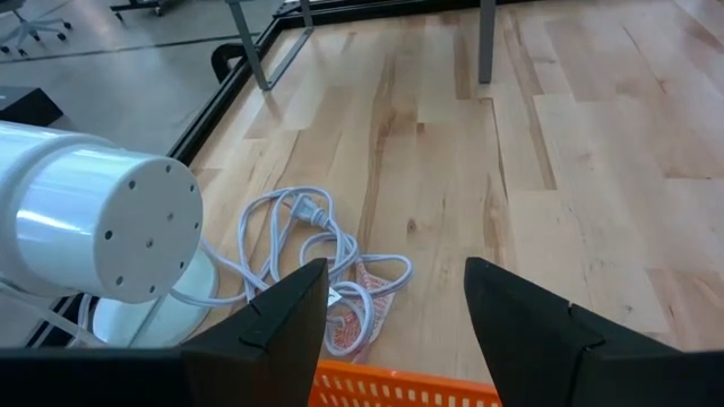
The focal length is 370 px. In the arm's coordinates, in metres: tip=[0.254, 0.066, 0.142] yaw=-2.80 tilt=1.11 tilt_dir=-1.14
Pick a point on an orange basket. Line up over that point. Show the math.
Orange basket: at (351, 384)
Spot straight below the gripper: (422, 382)
Offset right in the image ≈ -0.039 m
Offset up in the image ≈ 0.006 m
Image right, in the arm's axes = (cos(yaw), sin(yaw)) = (cos(-2.80), sin(-2.80)) = (-0.942, -0.335)
Image up, in the arm's axes = (-sin(yaw), cos(yaw)) = (0.335, -0.942)
Move = offset right · image right + offset up · image up = -0.039 · (-0.942, -0.335) + 0.006 · (0.335, -0.942) = (0.039, 0.007) m
New position = tip + move = (0.254, 0.066) + (0.039, 0.007) = (0.293, 0.073) m
Distance to move = √(0.039² + 0.007²) = 0.040 m
Lined up to begin with (within 0.02 m)? 0.040 ≥ 0.02, so no
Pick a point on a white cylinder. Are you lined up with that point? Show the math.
White cylinder: at (102, 202)
Spot straight below the gripper: (422, 382)
Offset right in the image ≈ -0.151 m
Offset up in the image ≈ 0.068 m
Image right, in the arm's axes = (cos(yaw), sin(yaw)) = (cos(-2.80), sin(-2.80)) = (-0.942, -0.335)
Image up, in the arm's axes = (-sin(yaw), cos(yaw)) = (0.335, -0.942)
Move = offset right · image right + offset up · image up = -0.151 · (-0.942, -0.335) + 0.068 · (0.335, -0.942) = (0.165, -0.013) m
New position = tip + move = (0.254, 0.066) + (0.165, -0.013) = (0.419, 0.053) m
Distance to move = √(0.165² + (-0.013)²) = 0.166 m
Lined up (within 0.02 m)? 0.166 ≥ 0.02, so no
